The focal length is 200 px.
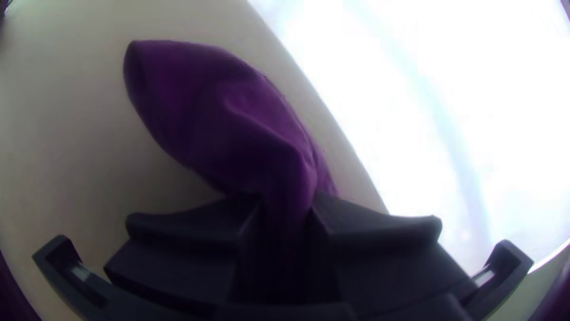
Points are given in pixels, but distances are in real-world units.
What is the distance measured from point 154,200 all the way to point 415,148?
543 mm

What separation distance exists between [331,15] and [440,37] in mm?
311

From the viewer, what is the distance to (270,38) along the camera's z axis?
37.9cm

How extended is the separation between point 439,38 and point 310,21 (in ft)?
1.23

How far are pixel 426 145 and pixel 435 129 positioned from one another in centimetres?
4.9

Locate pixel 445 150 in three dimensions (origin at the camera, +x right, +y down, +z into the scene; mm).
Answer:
(399, 36, 396)

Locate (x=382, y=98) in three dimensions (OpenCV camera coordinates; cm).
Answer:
(25.1, -9.8, 47.9)

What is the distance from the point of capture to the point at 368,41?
46.0 centimetres

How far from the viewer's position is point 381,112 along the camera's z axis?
19.26 inches

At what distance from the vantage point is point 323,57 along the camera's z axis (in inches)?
21.94

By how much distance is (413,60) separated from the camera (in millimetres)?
400

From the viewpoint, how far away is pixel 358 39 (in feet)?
1.56

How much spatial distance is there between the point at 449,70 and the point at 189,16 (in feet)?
1.81

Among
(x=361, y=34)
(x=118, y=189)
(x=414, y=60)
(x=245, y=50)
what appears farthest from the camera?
(x=361, y=34)

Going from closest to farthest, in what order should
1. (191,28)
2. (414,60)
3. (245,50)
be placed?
(191,28), (245,50), (414,60)

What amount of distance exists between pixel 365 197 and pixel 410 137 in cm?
25.6

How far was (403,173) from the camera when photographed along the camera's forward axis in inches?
18.86

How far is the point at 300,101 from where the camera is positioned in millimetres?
326

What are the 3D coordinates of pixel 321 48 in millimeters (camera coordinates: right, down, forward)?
(105, -256, 553)

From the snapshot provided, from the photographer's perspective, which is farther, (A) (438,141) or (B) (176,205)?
(A) (438,141)

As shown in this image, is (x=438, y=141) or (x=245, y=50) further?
(x=438, y=141)

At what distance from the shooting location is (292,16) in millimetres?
580

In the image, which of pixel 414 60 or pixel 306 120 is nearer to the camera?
pixel 306 120
